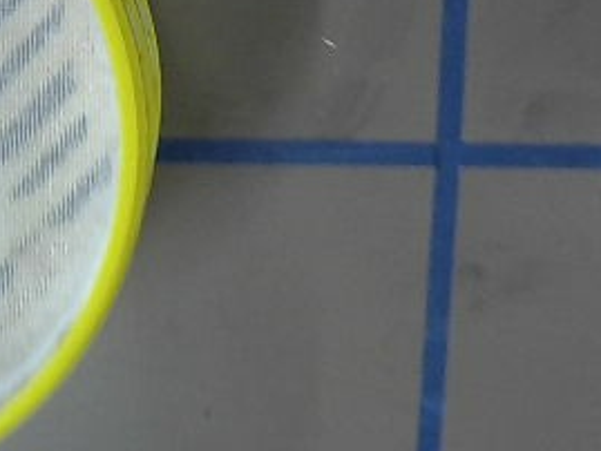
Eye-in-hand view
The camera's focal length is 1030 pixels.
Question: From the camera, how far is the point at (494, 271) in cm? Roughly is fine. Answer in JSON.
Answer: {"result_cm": 42}

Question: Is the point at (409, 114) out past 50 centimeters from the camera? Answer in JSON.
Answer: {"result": false}

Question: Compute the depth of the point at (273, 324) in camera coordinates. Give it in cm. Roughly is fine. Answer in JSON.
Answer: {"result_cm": 42}

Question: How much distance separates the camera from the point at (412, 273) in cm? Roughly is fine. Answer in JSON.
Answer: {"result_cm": 42}

